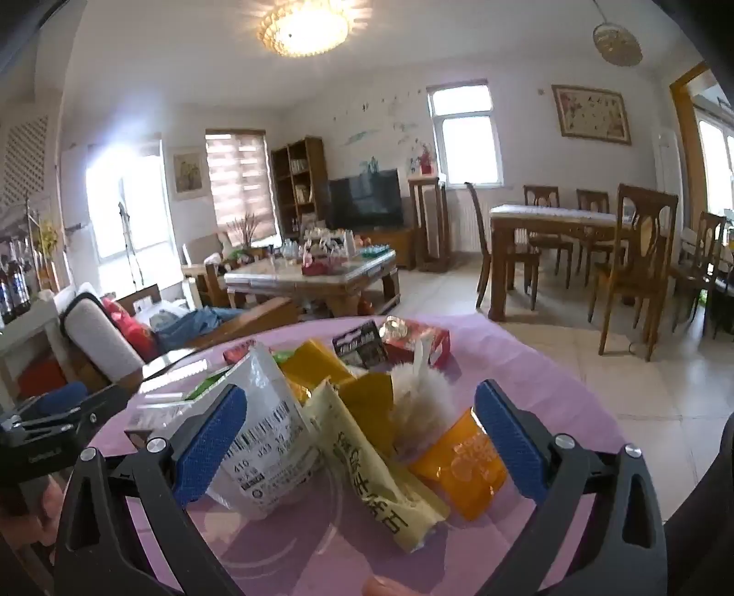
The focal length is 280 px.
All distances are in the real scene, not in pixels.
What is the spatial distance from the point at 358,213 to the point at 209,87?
2597mm

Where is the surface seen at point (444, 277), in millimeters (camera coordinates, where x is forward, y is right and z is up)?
(2811, 851, 303)

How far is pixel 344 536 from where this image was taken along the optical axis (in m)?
0.140

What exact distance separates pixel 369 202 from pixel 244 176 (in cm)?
188.5

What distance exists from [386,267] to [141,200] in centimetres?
285.1

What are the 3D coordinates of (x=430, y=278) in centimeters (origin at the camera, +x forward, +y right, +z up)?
(281.3, 70.4, 28.7)

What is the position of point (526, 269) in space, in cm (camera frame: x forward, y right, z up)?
(217.6, 145.6, 32.9)

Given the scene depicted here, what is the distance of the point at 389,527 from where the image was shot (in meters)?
0.125

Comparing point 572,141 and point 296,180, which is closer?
point 572,141

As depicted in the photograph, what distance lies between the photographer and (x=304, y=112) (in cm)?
355.7

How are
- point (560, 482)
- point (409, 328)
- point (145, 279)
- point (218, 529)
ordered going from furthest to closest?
point (145, 279), point (409, 328), point (218, 529), point (560, 482)

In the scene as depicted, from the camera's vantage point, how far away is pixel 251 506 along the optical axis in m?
0.144

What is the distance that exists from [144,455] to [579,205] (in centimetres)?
338.4

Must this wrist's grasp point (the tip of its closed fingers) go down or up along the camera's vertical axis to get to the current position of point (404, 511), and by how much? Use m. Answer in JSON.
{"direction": "down", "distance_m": 0.080}

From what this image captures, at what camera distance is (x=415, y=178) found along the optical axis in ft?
9.085

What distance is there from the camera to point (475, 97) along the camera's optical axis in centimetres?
241.7

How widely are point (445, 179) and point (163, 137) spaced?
3482 mm

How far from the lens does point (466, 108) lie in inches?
99.90

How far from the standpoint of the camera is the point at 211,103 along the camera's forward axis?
8.559 feet

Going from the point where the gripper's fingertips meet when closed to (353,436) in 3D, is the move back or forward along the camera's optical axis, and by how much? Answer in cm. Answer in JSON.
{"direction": "forward", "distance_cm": 3.5}

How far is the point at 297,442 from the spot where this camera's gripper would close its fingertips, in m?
0.083

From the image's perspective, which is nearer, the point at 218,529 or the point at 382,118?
the point at 218,529

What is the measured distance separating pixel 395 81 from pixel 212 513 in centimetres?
403.6

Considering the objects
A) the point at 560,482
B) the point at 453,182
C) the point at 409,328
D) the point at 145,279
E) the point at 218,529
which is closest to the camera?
the point at 560,482

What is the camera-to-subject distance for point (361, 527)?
14.6 cm

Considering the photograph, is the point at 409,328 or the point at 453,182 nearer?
the point at 409,328

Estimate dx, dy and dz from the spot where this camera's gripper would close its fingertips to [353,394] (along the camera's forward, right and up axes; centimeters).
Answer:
(6.3, -0.7, -2.5)
